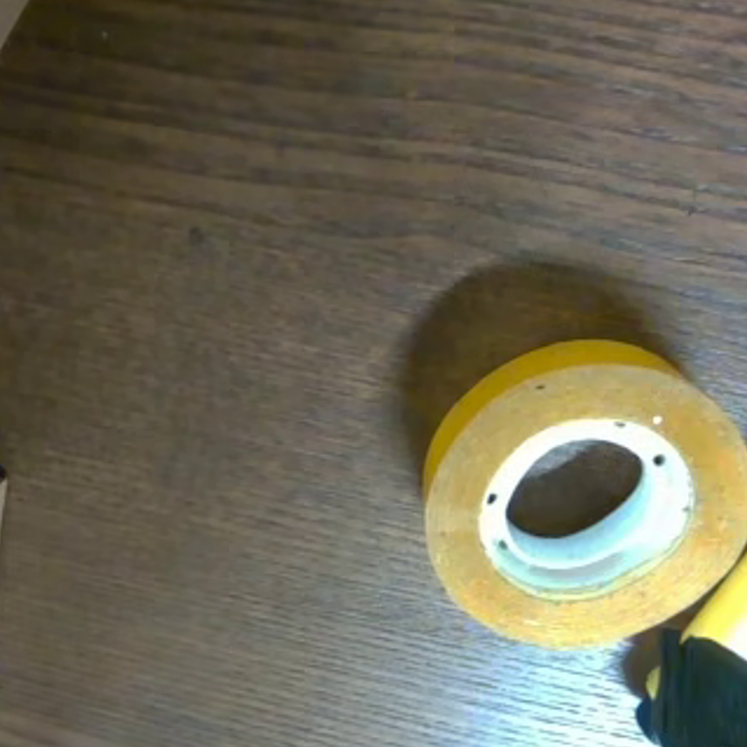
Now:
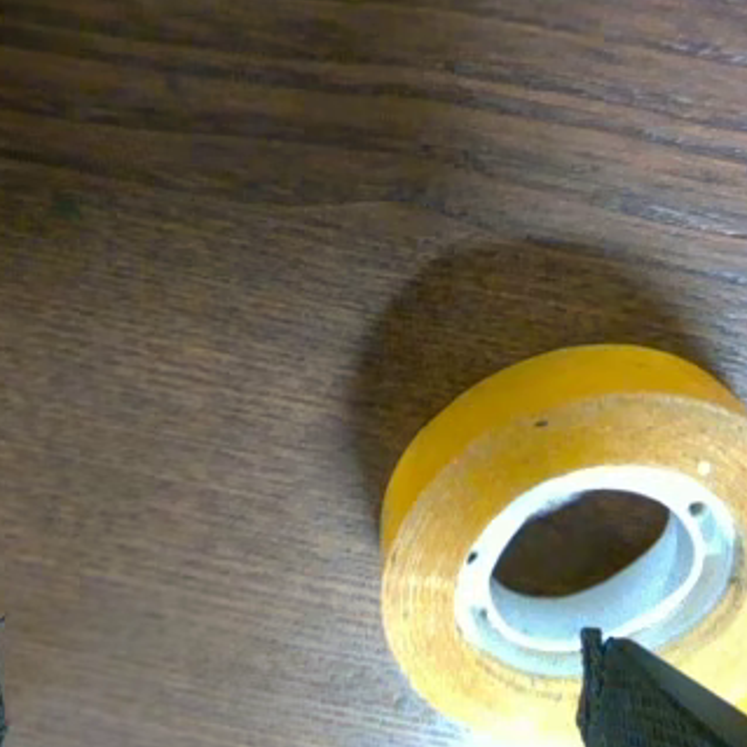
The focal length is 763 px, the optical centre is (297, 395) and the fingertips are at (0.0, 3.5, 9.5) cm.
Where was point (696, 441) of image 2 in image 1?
[651, 399]
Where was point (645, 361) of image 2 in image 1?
[617, 348]
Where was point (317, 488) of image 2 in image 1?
[375, 450]
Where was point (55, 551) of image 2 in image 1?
[169, 502]
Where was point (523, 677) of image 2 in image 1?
[531, 587]
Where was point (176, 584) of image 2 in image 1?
[263, 529]
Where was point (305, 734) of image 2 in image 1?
[359, 658]
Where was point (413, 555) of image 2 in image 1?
[449, 492]
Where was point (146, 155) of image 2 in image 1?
[260, 202]
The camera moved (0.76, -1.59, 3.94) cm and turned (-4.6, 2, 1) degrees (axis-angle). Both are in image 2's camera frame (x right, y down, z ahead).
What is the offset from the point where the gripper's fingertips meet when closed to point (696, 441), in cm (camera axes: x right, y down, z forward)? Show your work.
In image 1: (651, 399)
Lens distortion: small
With the camera's turn undone = (651, 399) rotated by (4.6, -2, -1) degrees = (620, 332)
Disparity in y = 332 − 441 = -109 px
Pixels from centre = 332 − 395 = -63 px
Depth = (focal length × move down − pixels from centre × move ahead) / disparity = (763 × (-1.59) − (-63) × 3.94) / (-109) = (-1213.17 − (-248.22)) / (-109) = -964.95 / (-109) = 8.9 cm
Right of the camera = (x − centre x) × depth / focal length = (696 − 297) × 8.9 / 763 = 4.7 cm
Down from the camera = (y − centre y) × depth / focal length = (441 − 395) × 8.9 / 763 = 0.5 cm
From the fingertips = (right, down, depth) − fingertips = (4.7, 0.5, 8.9) − (0.0, 3.5, 9.5) = (4.7, -3.0, -0.6) cm
Between the fingers? no
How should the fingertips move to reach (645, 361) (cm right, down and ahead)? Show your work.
In image 1: (617, 348)
Lens distortion: small
With the camera's turn undone = (617, 348) rotated by (4.6, -2, -1) degrees = (587, 282)
Disparity in y = 282 − 361 = -79 px
Pixels from centre = 282 − 395 = -113 px
Depth = (focal length × move down − pixels from centre × move ahead) / disparity = (763 × (-1.59) − (-113) × 3.94) / (-79) = (-1213.17 − (-445.22)) / (-79) = -767.95 / (-79) = 9.7 cm
Right of the camera = (x − centre x) × depth / focal length = (645 − 297) × 9.7 / 763 = 4.4 cm
Down from the camera = (y − centre y) × depth / focal length = (361 − 395) × 9.7 / 763 = -0.4 cm
From the fingertips = (right, down, depth) − fingertips = (4.4, -0.4, 9.7) − (0.0, 3.5, 9.5) = (4.4, -3.9, 0.2) cm
Between the fingers? no
